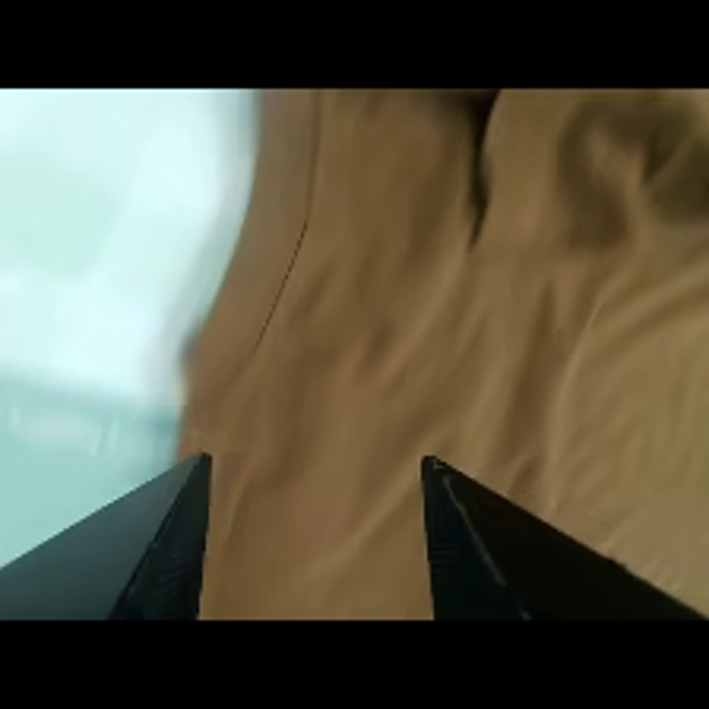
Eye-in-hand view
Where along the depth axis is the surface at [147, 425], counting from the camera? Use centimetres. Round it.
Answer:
29
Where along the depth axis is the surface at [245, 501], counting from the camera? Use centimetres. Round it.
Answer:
32
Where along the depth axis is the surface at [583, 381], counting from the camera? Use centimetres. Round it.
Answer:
39
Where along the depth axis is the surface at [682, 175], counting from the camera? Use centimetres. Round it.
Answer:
38
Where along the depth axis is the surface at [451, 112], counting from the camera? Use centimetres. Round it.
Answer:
31
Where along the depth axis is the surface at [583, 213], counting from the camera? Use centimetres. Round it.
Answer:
36
